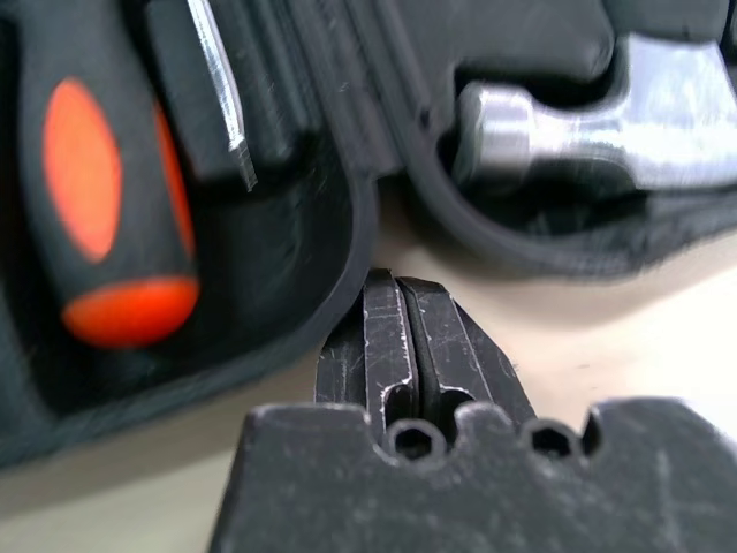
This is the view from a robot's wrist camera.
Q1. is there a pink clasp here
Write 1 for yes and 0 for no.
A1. 0

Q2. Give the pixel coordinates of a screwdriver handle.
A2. (x=97, y=209)

